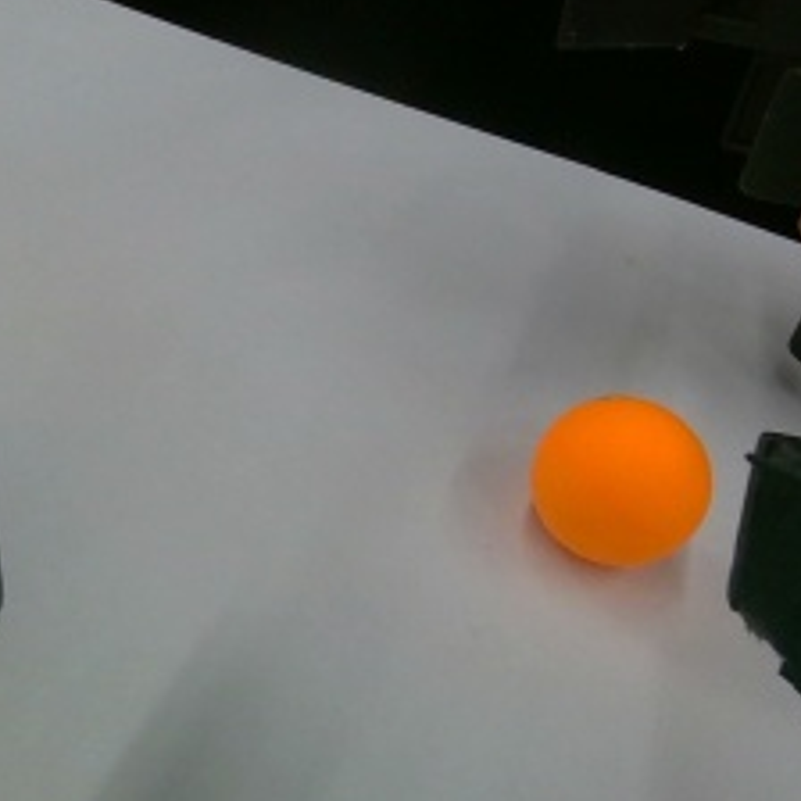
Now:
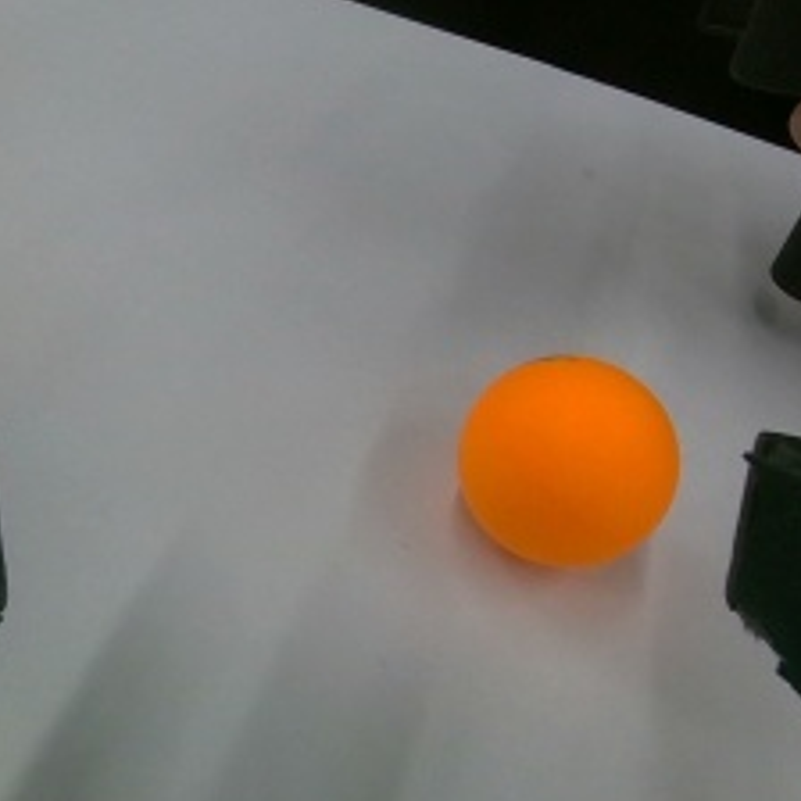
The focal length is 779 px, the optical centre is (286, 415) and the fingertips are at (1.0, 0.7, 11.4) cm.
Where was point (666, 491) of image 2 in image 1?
[702, 503]
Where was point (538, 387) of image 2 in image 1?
[595, 418]
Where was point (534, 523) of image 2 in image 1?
[595, 525]
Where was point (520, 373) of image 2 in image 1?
[581, 408]
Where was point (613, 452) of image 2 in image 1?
[657, 470]
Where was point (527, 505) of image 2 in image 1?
[590, 510]
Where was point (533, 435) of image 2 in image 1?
[594, 454]
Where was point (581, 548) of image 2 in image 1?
[633, 549]
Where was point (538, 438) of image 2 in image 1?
[598, 456]
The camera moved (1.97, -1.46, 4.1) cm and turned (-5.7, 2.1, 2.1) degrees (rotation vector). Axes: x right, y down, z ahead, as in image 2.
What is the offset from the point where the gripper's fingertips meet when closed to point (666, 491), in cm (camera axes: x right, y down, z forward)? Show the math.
Match in image 1: (702, 503)
Lens distortion: small
With the camera's turn undone = (702, 503) rotated by (5.7, -2.1, -2.1) degrees = (665, 410)
Parallax in y = 410 - 491 = -81 px
Pixels from centre = 410 - 415 = -5 px
Depth = (focal length * move down - pixels from centre * move ahead) / parallax = (779 * (-1.46) - (-5) * 4.1) / (-81) = (-1137.34 - (-20.5)) / (-81) = -1116.84 / (-81) = 13.8 cm
Right of the camera = (x - centre x) * depth / focal length = (666 - 286) * 13.8 / 779 = 6.7 cm
Down from the camera = (y - centre y) * depth / focal length = (491 - 415) * 13.8 / 779 = 1.3 cm
From the fingertips = (right, down, depth) - fingertips = (6.7, 1.3, 13.8) - (1.0, 0.7, 11.4) = (5.7, 0.6, 2.4) cm
Between the fingers? no
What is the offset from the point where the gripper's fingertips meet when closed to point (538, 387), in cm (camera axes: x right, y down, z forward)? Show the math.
Match in image 1: (595, 418)
Lens distortion: small
With the camera's turn undone = (595, 418) rotated by (5.7, -2.1, -2.1) degrees = (562, 330)
Parallax in y = 330 - 387 = -57 px
Pixels from centre = 330 - 415 = -85 px
Depth = (focal length * move down - pixels from centre * move ahead) / parallax = (779 * (-1.46) - (-85) * 4.1) / (-57) = (-1137.34 - (-348.5)) / (-57) = -788.84 / (-57) = 13.8 cm
Right of the camera = (x - centre x) * depth / focal length = (538 - 286) * 13.8 / 779 = 4.5 cm
Down from the camera = (y - centre y) * depth / focal length = (387 - 415) * 13.8 / 779 = -0.5 cm
From the fingertips = (right, down, depth) - fingertips = (4.5, -0.5, 13.8) - (1.0, 0.7, 11.4) = (3.5, -1.2, 2.4) cm
Between the fingers? no
